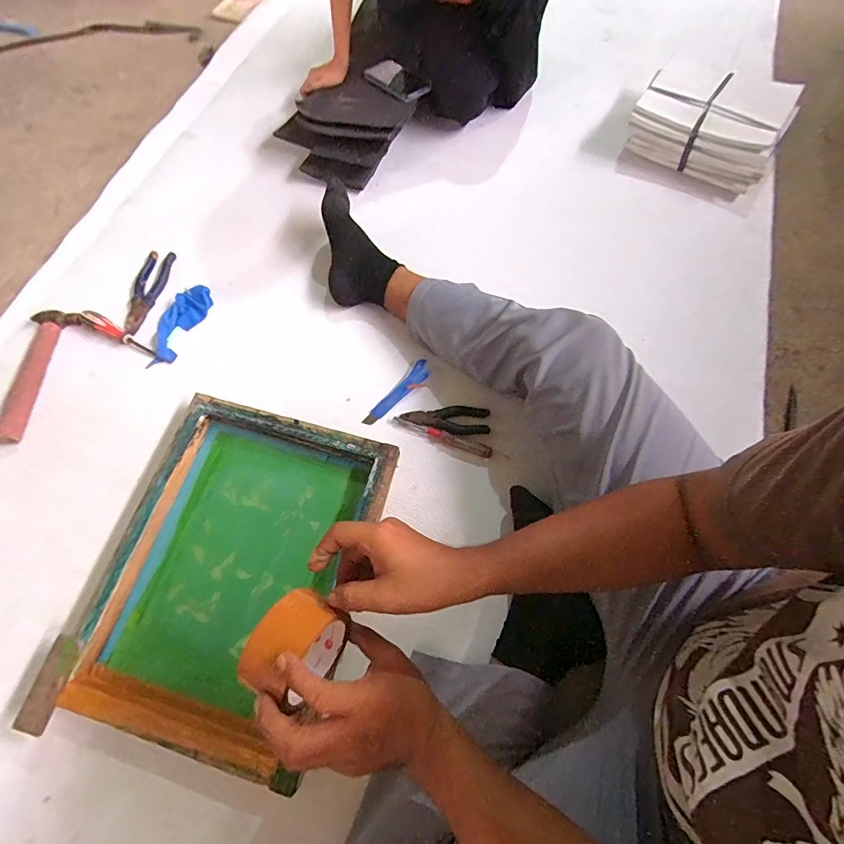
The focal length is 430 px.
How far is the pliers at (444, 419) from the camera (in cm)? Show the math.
Edges: (398, 416), (488, 416)
Physical size parallel to the image plane ≈ 15.2 cm
Apparent size = 488 - 398 = 90 px
Distance from the camera = focal length · physical size / apparent size = 430 · 15.2 / 90 = 72.6 cm
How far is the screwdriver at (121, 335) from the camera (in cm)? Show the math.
Edges: (80, 313), (154, 356)
Physical size parallel to the image plane ≈ 16.0 cm
Apparent size = √((154 - 80)² + (356 - 313)²) = 86 px
Distance from the camera = focal length · physical size / apparent size = 430 · 16.0 / 86 = 80.0 cm
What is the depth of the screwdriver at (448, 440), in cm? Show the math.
Edges: (393, 420), (492, 454)
Physical size parallel to the image plane ≈ 17.2 cm
Apparent size = √((492 - 393)² + (454 - 420)²) = 105 px
Distance from the camera = focal length · physical size / apparent size = 430 · 17.2 / 105 = 70.4 cm
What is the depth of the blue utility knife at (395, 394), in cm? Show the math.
Edges: (427, 361), (367, 425)
Physical size parallel to the image plane ≈ 15.5 cm
Apparent size = √((427 - 367)² + (425 - 361)²) = 88 px
Distance from the camera = focal length · physical size / apparent size = 430 · 15.5 / 88 = 75.7 cm
